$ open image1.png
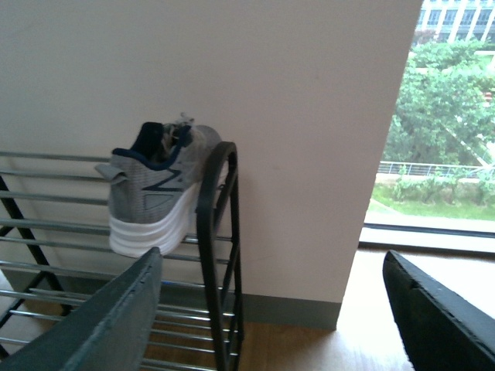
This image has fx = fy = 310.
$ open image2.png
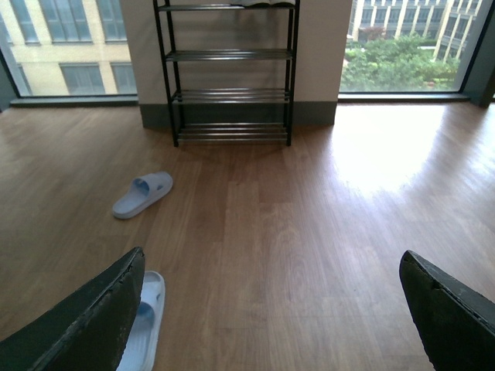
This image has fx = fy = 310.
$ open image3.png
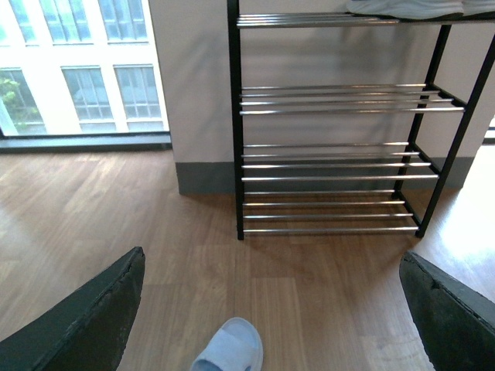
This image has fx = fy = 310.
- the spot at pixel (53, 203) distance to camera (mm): 994
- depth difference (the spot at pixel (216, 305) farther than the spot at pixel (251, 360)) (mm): 114
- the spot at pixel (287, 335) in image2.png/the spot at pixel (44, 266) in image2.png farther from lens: spot at pixel (44, 266) in image2.png
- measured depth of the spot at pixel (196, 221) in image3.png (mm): 902
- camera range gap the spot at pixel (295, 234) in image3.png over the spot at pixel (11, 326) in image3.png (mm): 224
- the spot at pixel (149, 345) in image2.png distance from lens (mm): 562
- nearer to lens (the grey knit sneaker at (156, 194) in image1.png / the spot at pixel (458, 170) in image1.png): grey knit sneaker at (156, 194) in image1.png
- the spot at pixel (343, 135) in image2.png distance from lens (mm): 1408
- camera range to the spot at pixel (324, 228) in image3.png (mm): 849
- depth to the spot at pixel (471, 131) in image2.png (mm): 1419
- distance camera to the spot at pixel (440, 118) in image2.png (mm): 1550
